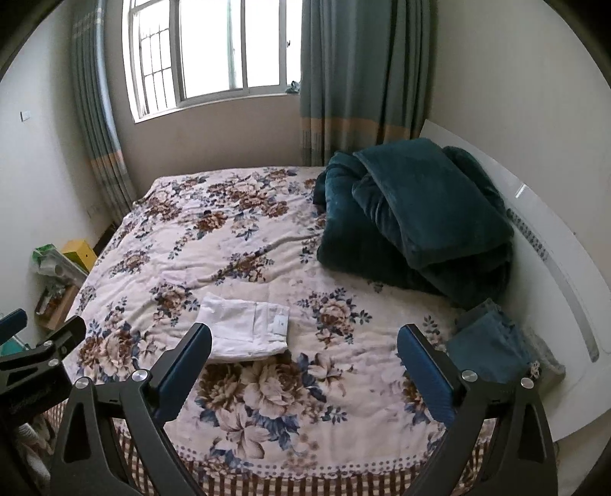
[request] Which lies at the greater depth: the point at (209, 185) or the folded dark teal blanket near (416, 221)?
[reply] Farther: the point at (209, 185)
[request] Which lies at the greater depth: the point at (251, 81) or the point at (456, 333)?
[reply] Farther: the point at (251, 81)
[request] Which lies at the greater depth: the point at (120, 252) or the point at (406, 430)?
[reply] Farther: the point at (120, 252)
[request] Which lies at the greater depth: the point at (240, 93) or the point at (499, 194)?
[reply] Farther: the point at (240, 93)
[request] How far are the point at (209, 185) and the folded dark teal blanket near (416, 221) from each other?
[reply] About 1241 millimeters apart.
[request] Q: distance between the point at (406, 430) and the point at (240, 93)?
[reply] Roughly 2133 millimeters.
